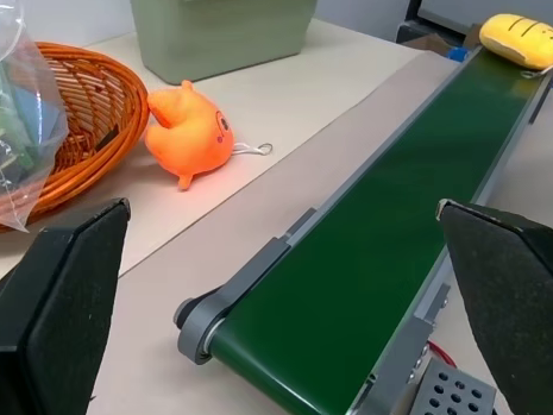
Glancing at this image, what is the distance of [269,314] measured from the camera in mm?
260

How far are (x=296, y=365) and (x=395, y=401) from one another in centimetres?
4.8

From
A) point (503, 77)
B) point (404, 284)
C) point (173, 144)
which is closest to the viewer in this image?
point (404, 284)

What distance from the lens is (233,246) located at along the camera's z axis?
1.266ft

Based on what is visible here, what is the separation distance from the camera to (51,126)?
1.168 ft

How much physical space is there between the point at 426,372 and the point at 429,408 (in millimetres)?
21

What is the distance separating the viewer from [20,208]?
0.31 m

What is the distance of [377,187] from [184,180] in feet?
0.57

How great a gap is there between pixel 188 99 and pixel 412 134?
20.5 centimetres

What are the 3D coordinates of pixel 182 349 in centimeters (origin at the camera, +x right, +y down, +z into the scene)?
(-5.1, 7.7, 25.5)

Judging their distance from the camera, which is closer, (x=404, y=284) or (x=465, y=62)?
(x=404, y=284)

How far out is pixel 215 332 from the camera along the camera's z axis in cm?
25.0

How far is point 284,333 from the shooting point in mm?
252

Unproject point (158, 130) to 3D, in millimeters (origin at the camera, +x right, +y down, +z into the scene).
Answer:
(-104, -69, 407)

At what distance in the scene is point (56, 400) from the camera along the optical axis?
0.215 ft

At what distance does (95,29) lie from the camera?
626mm

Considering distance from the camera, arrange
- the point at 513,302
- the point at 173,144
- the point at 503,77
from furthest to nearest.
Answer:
the point at 503,77 > the point at 173,144 > the point at 513,302

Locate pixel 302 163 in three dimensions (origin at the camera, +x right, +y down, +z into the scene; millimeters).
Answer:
(27, -46, 491)

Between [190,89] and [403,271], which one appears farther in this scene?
[190,89]

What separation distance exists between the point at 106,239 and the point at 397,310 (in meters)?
0.21

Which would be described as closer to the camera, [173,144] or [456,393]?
[456,393]

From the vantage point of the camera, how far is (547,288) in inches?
2.86

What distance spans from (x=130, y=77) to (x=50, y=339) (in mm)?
424
